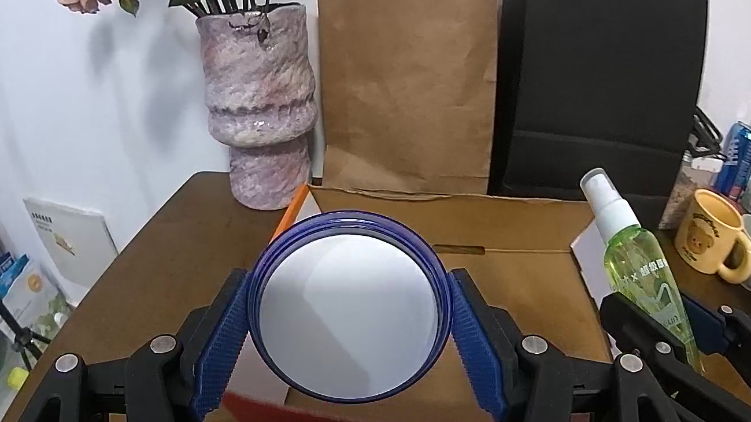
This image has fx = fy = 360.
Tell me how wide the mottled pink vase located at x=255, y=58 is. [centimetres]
Approximately 11.9cm.
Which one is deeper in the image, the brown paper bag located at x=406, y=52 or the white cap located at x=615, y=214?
The brown paper bag.
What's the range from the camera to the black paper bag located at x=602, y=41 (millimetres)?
Approximately 267mm.
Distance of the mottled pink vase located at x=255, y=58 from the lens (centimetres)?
Approximately 32.6cm.
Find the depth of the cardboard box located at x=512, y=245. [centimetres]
Approximately 34.8cm.
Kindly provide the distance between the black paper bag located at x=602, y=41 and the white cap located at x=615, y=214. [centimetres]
Approximately 23.7cm.
